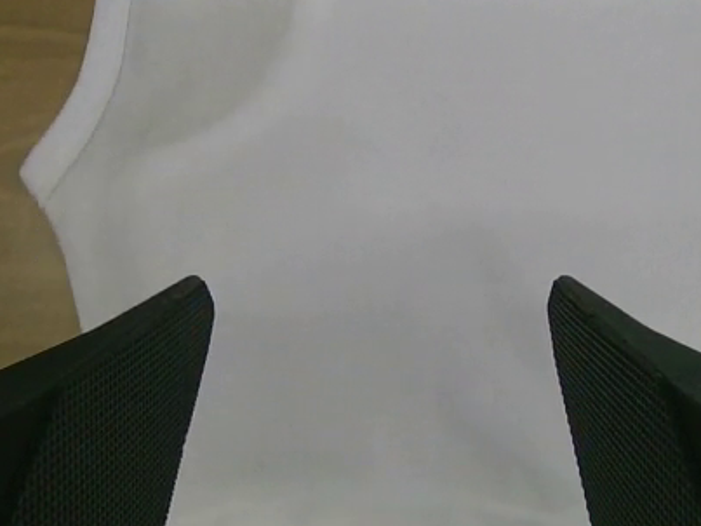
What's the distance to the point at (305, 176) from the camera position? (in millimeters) Roughly 269 mm from the viewpoint.
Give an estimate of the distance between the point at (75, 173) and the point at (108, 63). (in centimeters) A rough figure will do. The distance is about 4 cm.
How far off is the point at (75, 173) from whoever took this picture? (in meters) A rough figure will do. About 0.26 m.
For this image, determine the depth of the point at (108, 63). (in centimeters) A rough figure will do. Approximately 26 cm.
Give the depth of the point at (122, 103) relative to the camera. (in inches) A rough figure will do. Depth: 10 in.
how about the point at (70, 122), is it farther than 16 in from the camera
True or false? False
